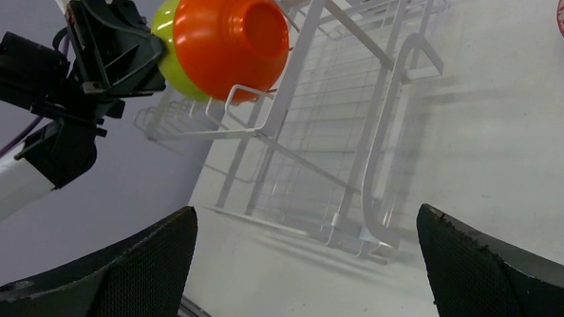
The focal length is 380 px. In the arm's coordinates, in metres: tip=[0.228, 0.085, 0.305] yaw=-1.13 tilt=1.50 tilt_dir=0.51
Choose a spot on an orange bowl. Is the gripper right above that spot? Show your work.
Orange bowl: pixel (231, 33)
Going straight down, the gripper lands at: (546, 311)
Error right in the picture ≈ -0.085 m
Error up in the picture ≈ 0.177 m
Picture right, in the arm's axes = (cos(yaw), sin(yaw)) = (cos(-1.13), sin(-1.13)) = (0.427, -0.904)
Picture up, in the arm's axes = (-sin(yaw), cos(yaw)) = (0.904, 0.427)
Move = error right · picture right + error up · picture up = -0.085 · (0.427, -0.904) + 0.177 · (0.904, 0.427) = (0.124, 0.152) m
New position = tip + move = (0.228, 0.085) + (0.124, 0.152) = (0.352, 0.237) m
Length of the move = √(0.124² + 0.152²) = 0.196 m
Lined up (within 0.02 m)? 0.196 ≥ 0.02, so no
